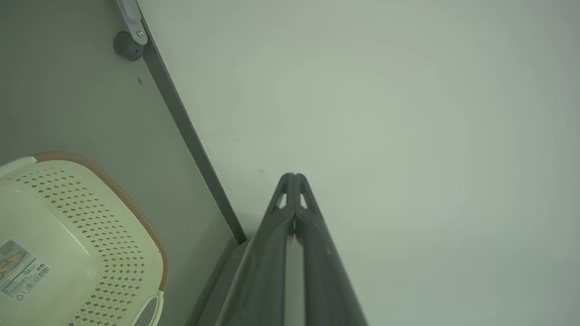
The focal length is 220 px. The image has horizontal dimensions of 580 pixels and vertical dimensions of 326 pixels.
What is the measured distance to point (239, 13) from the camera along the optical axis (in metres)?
0.500

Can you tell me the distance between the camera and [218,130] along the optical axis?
2.177 feet

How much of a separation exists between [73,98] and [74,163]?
0.735ft

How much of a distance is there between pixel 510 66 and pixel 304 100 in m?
0.465

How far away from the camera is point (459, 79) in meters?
0.488

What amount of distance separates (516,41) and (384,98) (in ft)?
0.925

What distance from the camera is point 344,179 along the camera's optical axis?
26.73 inches

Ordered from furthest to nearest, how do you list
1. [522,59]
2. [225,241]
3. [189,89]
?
1. [225,241]
2. [189,89]
3. [522,59]

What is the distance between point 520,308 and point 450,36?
1100 millimetres

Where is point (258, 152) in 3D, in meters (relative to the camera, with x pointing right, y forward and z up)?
(-0.098, 0.681, 0.063)

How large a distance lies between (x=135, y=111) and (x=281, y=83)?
389mm

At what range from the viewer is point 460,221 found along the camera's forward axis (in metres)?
0.673

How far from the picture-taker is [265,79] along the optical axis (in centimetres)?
56.7

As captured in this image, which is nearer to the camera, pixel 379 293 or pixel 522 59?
pixel 522 59

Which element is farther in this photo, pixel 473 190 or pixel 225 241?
pixel 225 241

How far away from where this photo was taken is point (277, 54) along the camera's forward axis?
53.3cm

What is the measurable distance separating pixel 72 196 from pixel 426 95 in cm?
74.0

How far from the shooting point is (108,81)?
0.502 metres

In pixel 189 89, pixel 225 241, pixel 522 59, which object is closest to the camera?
pixel 522 59

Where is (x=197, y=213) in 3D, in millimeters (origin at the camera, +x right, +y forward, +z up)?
(-316, 745, -139)

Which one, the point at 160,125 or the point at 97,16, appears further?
the point at 160,125

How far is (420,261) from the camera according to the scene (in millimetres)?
792

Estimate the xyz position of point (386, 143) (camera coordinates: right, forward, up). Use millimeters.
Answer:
(262, 599, 79)
